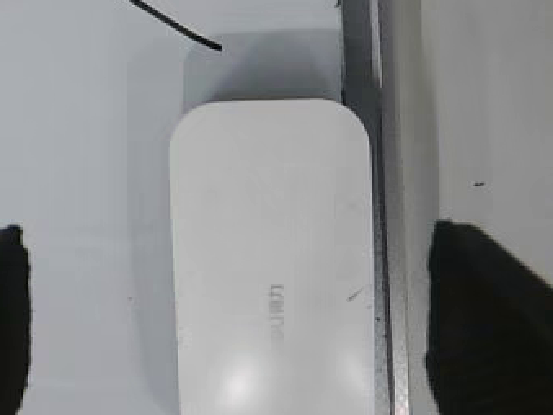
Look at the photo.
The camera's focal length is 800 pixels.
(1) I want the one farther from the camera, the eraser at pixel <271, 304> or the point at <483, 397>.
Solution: The eraser at pixel <271, 304>.
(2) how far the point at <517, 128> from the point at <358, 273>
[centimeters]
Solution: 7.5 centimeters.
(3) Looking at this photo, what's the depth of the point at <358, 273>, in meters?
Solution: 0.260 meters.
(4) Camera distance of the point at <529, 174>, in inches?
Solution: 11.0 inches.
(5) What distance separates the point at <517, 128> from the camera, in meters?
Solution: 0.275 meters.
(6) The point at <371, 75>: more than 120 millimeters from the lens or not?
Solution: Yep.
